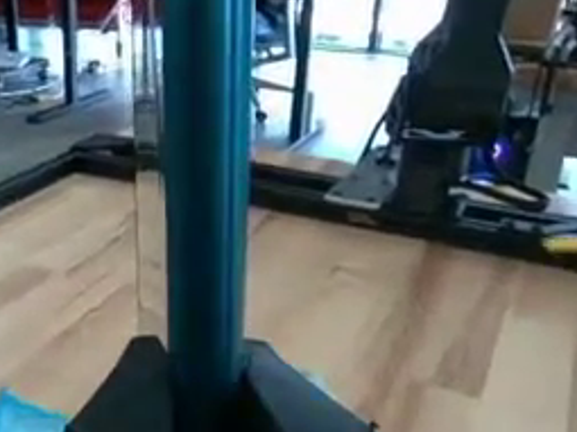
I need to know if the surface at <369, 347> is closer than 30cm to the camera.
No
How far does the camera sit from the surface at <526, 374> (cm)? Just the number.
53.3
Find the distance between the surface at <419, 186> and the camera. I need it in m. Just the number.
0.722
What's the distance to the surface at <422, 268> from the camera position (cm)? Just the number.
67.5
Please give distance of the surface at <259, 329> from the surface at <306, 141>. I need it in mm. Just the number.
3033
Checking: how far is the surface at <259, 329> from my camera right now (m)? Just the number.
0.553
